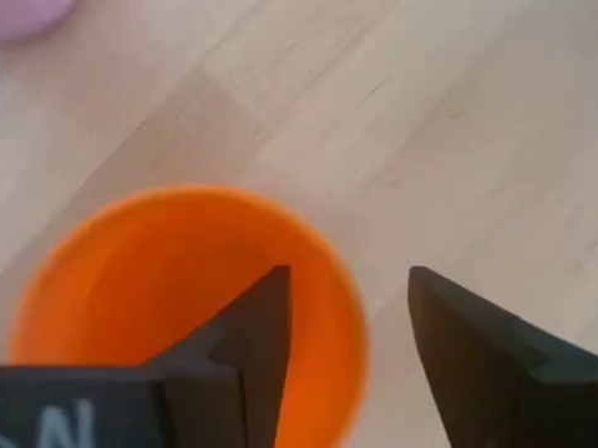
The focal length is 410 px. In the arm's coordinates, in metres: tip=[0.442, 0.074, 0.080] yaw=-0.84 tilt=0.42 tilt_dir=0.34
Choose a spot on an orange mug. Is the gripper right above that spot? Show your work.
Orange mug: pixel (175, 312)
Going straight down, the gripper lands at: (300, 268)
Gap right in the picture: about -0.054 m
Gap up in the picture: about -0.019 m
Picture right, in the arm's axes = (cos(yaw), sin(yaw)) = (cos(-0.84), sin(-0.84)) = (0.667, -0.745)
Picture up, in the arm's axes = (-sin(yaw), cos(yaw)) = (0.745, 0.667)
Move = gap right * picture right + gap up * picture up = -0.054 * (0.667, -0.745) + (-0.019) * (0.745, 0.667) = (-0.050, 0.028) m
Goal = tip + move = (0.442, 0.074) + (-0.050, 0.028) = (0.392, 0.102) m
Length of the move = sqrt((-0.050)^2 + 0.028^2) = 0.057 m
Lined up (within 0.02 m)? 0.057 >= 0.02, so no
